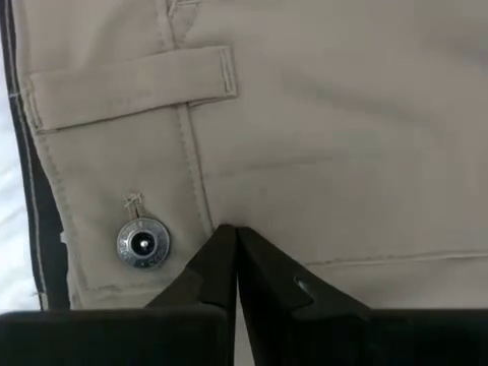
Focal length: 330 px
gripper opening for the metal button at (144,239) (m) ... 0.02
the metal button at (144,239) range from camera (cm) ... 11
